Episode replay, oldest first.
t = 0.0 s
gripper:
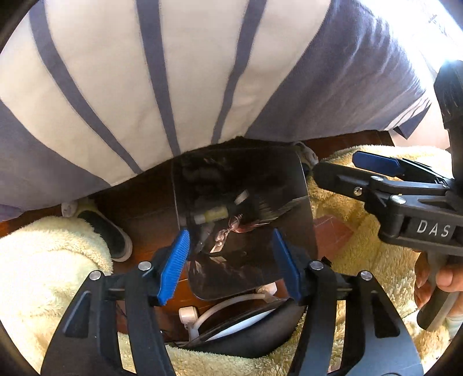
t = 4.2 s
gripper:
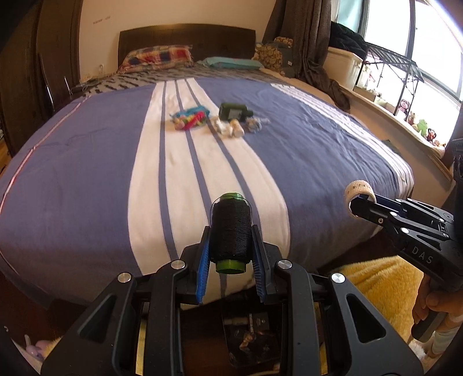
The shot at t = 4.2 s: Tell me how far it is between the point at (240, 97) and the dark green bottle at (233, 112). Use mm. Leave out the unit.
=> 226
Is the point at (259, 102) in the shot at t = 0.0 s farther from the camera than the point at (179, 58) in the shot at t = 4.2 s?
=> No.
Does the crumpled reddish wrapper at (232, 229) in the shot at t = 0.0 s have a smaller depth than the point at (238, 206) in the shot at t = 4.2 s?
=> No.
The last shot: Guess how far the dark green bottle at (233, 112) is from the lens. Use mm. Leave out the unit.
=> 387
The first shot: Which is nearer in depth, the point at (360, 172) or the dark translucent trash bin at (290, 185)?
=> point at (360, 172)
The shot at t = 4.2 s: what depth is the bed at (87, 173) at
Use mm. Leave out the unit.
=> 227
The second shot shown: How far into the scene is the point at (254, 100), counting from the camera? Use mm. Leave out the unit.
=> 569
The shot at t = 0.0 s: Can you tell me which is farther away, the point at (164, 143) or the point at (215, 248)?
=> point at (215, 248)
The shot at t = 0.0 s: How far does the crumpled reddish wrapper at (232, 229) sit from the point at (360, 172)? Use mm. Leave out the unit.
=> 170
